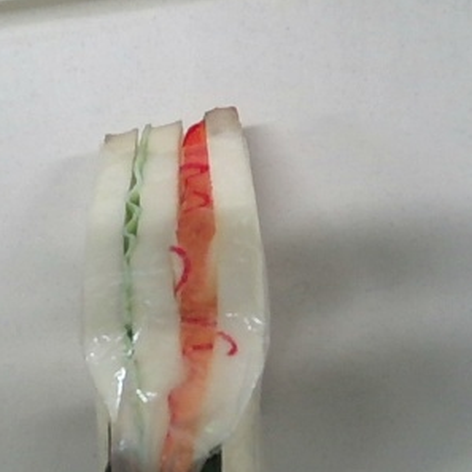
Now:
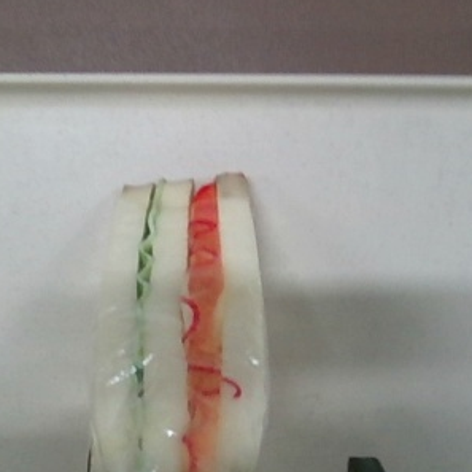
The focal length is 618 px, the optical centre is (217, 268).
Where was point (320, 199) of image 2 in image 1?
[283, 86]
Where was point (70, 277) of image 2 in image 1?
[48, 198]
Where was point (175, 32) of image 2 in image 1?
out of view
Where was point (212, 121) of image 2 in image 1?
[165, 21]
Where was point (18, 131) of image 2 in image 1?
out of view
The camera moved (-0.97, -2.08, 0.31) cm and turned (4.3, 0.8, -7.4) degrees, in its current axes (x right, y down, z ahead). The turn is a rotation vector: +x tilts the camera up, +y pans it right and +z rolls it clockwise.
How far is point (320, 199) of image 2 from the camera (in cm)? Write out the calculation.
Same point in image 1: (283, 86)
Lens distortion: small
With the camera's turn undone = (283, 86) rotated by (-4.3, -0.8, 7.4) degrees = (293, 145)
Parallax in y = 145 − 199 = -54 px
Pixels from centre = 145 − 268 = -123 px
Depth = (focal length × move down − pixels from centre × move ahead) ÷ parallax = (618 × (-2.08) − (-123) × 0.31) ÷ (-54) = (-1285.44 − (-38.13)) ÷ (-54) = -1247.31 ÷ (-54) = 23.1 cm
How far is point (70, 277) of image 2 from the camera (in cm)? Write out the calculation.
Same point in image 1: (48, 198)
Lens distortion: small
With the camera's turn undone = (48, 198) rotated by (-4.3, -0.8, 7.4) degrees = (47, 223)
Parallax in y = 223 − 277 = -54 px
Pixels from centre = 223 − 268 = -45 px
Depth = (focal length × move down − pixels from centre × move ahead) ÷ parallax = (618 × (-2.08) − (-45) × 0.31) ÷ (-54) = (-1285.44 − (-13.95)) ÷ (-54) = -1271.49 ÷ (-54) = 23.5 cm
